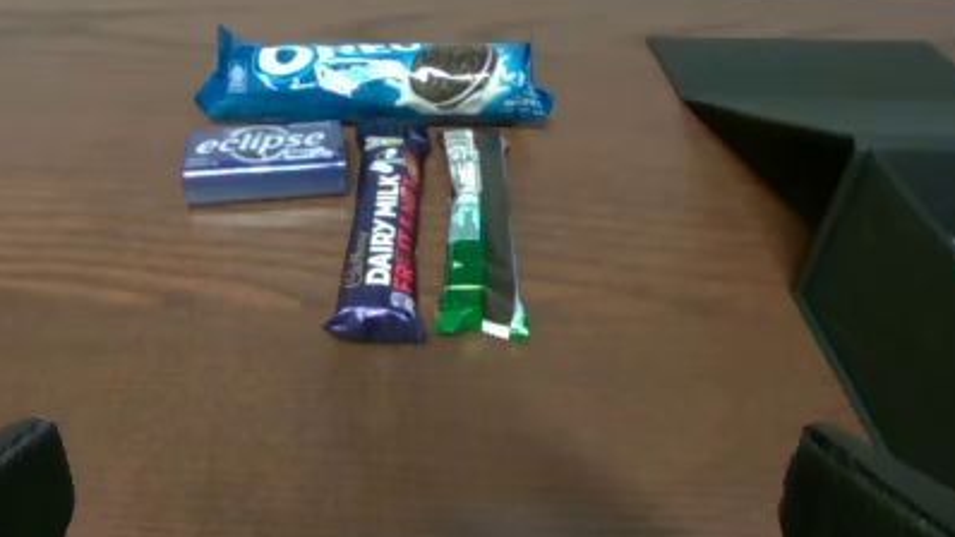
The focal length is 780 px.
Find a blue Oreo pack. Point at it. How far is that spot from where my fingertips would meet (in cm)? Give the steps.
Where the fingertips would meet: at (413, 464), depth: about 9.5 cm
Blue Oreo pack: at (418, 82), depth: about 41.0 cm
Forward = object depth - fingertip depth = 41.0 - 9.5 = 31.5 cm
Right of the fingertips: about -0.1 cm
Down from the fingertips: about -9.0 cm
Total distance = sqrt(forward^2 + right^2 + down^2) = sqrt(31.5^2 + (-0.1)^2 + (-9.0)^2) = 32.8 cm
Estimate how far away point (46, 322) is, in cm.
32.1
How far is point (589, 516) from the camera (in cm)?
26.0
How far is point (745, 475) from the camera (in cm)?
27.4
